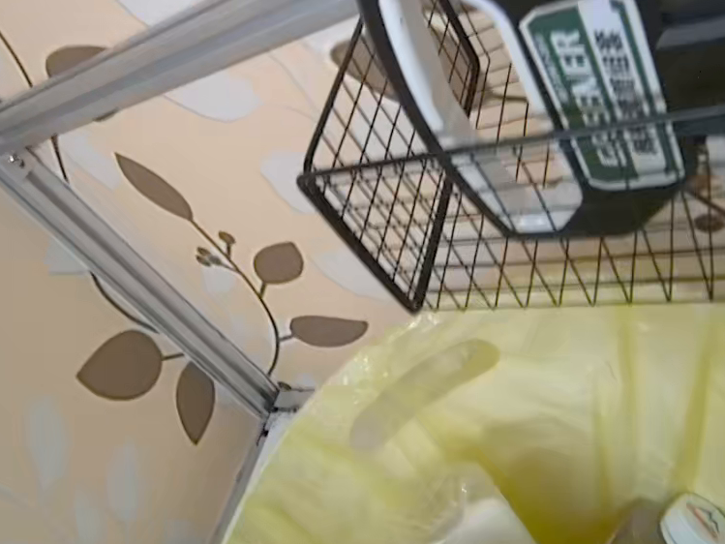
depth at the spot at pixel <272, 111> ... 0.455 m.
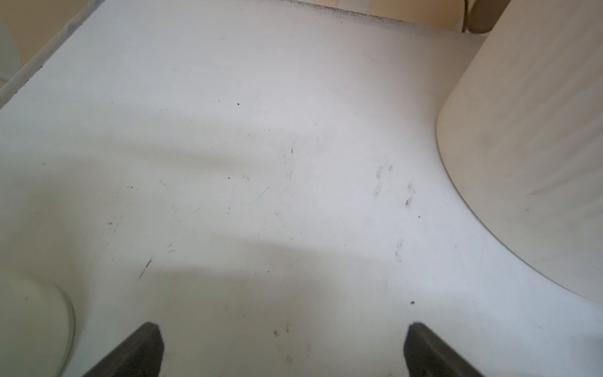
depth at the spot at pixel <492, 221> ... 0.187 m.
